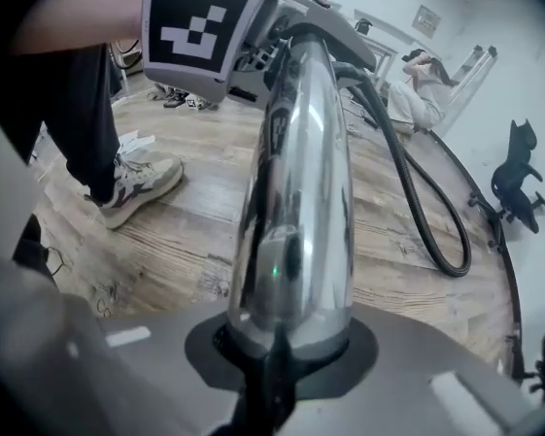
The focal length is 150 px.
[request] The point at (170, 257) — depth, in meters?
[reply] Approx. 0.286 meters.
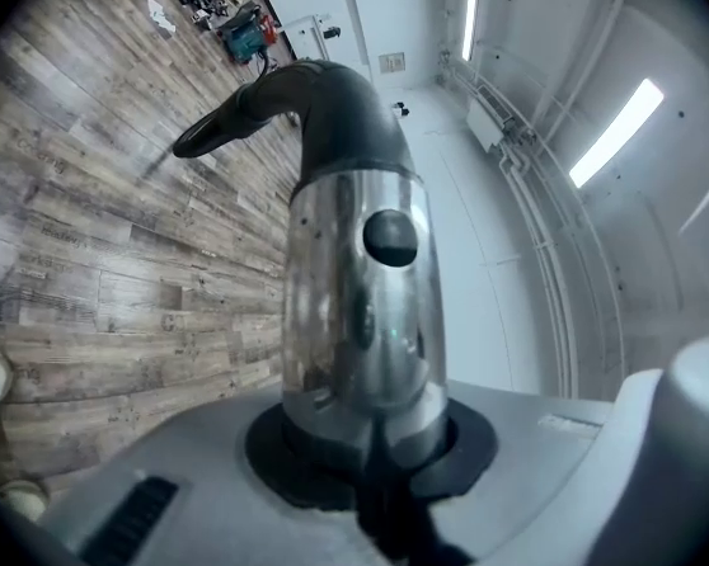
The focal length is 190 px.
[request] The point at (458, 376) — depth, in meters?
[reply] Approx. 2.131 meters.
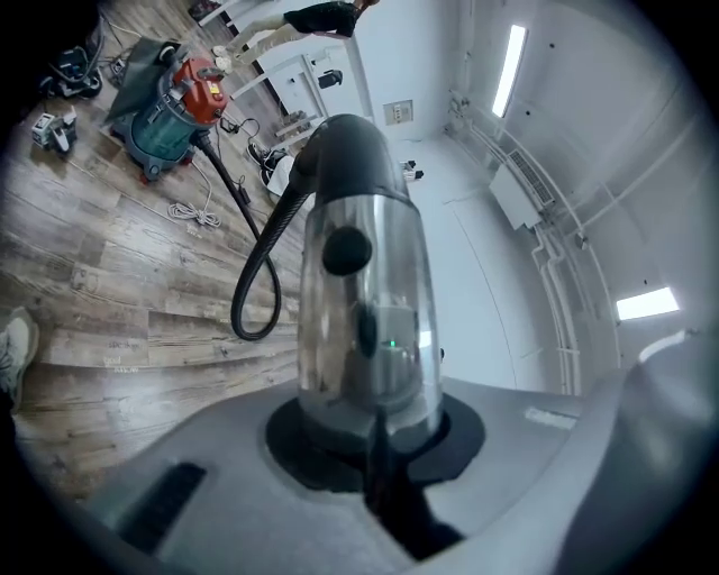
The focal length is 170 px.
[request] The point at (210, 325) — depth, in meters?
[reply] Approx. 0.590 meters.
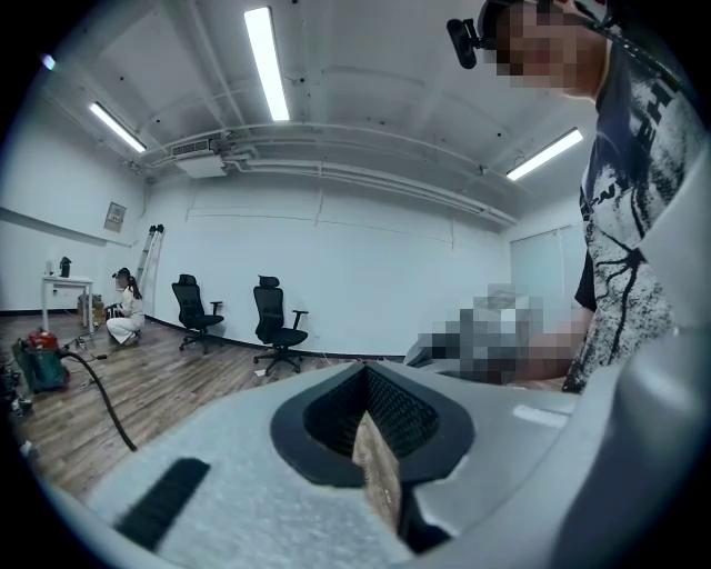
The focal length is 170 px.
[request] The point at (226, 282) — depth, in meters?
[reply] Approx. 2.262 meters.
